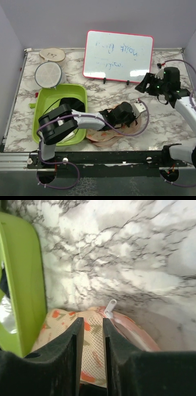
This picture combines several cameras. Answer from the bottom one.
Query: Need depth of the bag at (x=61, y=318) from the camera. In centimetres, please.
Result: 30.1
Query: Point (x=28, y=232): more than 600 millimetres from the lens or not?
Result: No.
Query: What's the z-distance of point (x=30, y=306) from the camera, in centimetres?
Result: 35.6
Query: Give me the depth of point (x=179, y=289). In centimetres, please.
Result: 18.2
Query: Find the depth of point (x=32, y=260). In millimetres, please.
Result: 343
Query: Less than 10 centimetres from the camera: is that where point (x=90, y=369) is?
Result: No.
